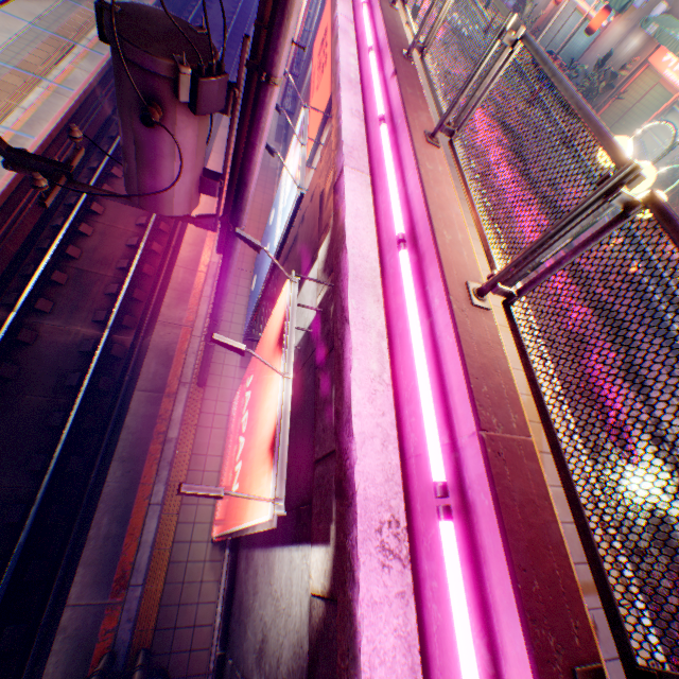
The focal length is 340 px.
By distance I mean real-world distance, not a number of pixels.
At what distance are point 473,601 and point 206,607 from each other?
22.3 ft

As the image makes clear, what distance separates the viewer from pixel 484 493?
2074 millimetres

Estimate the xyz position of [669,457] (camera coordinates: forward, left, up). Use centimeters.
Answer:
(516, -502, -180)

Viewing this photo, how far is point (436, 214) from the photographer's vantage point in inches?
134

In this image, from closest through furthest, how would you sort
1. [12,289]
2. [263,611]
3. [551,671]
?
1. [551,671]
2. [263,611]
3. [12,289]

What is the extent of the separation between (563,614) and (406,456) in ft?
4.33

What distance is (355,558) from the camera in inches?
90.3

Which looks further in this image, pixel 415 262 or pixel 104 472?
pixel 104 472

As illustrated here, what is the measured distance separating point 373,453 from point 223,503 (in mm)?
3990

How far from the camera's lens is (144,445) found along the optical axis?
7539 millimetres

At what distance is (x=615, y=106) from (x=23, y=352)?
877 inches

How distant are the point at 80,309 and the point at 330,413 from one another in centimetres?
946

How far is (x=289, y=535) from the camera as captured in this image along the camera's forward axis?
4250mm

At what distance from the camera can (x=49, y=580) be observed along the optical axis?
688 cm

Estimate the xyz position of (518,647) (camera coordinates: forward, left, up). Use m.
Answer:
(1.70, -0.90, -1.55)

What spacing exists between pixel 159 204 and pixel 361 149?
2.98 metres

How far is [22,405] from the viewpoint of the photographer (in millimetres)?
7992

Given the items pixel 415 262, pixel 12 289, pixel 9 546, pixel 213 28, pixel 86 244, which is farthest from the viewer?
pixel 213 28

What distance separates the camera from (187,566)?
6801 millimetres

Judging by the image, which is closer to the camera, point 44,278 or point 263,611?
point 263,611

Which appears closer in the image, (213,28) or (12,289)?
(12,289)

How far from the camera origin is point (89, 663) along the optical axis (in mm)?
5680

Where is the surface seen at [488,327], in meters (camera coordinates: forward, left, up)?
(2.82, -1.24, 0.10)
